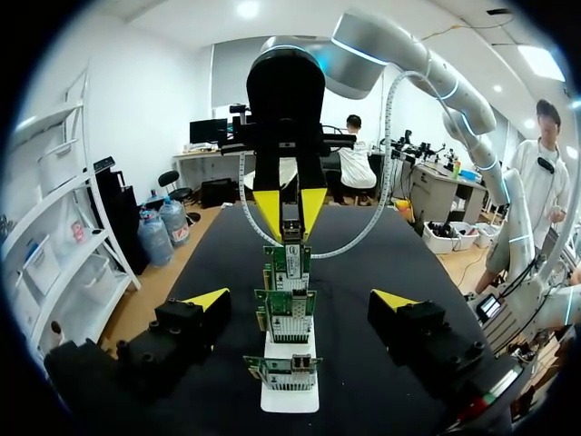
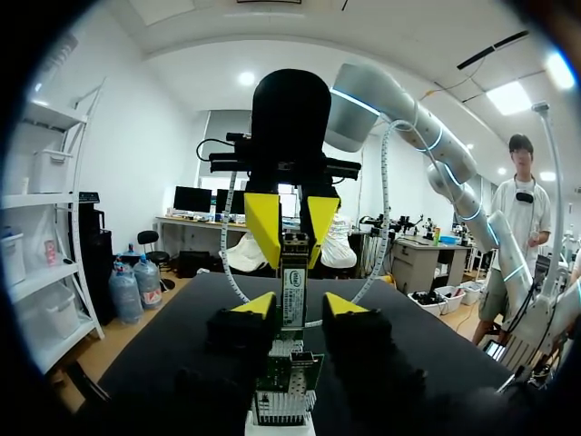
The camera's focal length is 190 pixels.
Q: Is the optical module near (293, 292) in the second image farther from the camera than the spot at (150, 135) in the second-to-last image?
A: nope
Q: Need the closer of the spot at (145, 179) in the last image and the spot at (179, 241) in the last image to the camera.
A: the spot at (145, 179) in the last image
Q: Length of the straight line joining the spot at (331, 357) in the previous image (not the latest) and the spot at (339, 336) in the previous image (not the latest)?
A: 0.044 metres
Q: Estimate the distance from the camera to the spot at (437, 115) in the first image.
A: 2.283 metres
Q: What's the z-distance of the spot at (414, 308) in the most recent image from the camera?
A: 0.439 metres
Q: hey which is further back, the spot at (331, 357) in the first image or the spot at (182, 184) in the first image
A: the spot at (182, 184) in the first image
